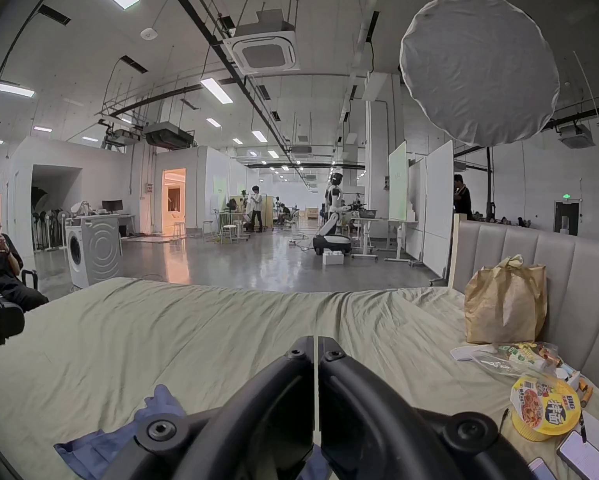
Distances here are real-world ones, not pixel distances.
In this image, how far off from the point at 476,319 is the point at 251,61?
158.99 inches

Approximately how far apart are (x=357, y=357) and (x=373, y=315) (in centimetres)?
26.5

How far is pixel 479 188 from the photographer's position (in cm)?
638.3

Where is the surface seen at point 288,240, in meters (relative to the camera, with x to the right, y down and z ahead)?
(-0.273, 0.015, 5.711)

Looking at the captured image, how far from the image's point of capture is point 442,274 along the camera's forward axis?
7.694ft

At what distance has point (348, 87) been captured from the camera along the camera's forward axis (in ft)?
16.501

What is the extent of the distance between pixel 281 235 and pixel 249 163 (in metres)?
2.971

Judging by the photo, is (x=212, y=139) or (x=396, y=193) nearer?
(x=396, y=193)

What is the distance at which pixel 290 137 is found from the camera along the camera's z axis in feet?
25.132

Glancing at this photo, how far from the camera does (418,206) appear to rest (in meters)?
3.355

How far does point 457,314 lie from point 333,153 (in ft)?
24.181

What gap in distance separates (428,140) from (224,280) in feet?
22.759

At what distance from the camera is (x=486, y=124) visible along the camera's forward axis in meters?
0.742

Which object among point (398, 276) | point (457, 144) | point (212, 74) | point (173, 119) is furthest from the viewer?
point (457, 144)

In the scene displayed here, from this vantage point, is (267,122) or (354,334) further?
(267,122)

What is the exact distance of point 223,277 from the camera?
2928 mm

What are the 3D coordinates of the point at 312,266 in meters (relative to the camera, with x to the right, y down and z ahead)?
(0.200, 0.418, 3.448)

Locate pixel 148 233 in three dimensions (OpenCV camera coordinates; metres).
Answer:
(-5.099, -0.235, 6.383)

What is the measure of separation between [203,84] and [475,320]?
515.7 centimetres

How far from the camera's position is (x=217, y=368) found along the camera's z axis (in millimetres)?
461

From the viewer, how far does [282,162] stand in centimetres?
732.5

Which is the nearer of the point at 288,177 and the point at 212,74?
the point at 212,74

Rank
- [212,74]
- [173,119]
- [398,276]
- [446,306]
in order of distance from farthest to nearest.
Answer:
[173,119], [212,74], [398,276], [446,306]
